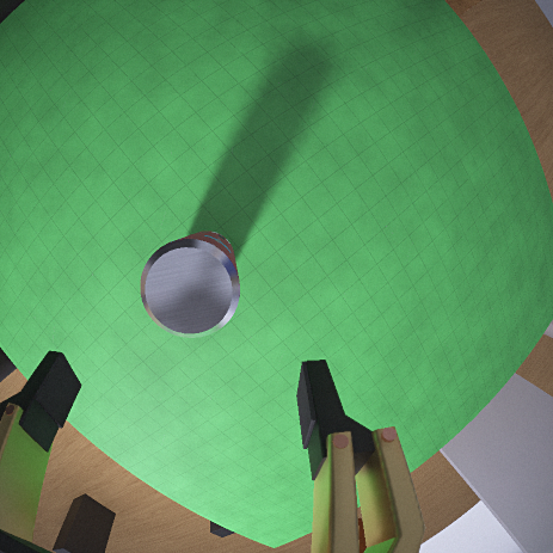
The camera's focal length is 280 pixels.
* **the can z distance from camera:** 139 mm
* **point [274, 171] z distance from camera:** 257 mm
* **point [467, 105] z distance from camera:** 252 mm
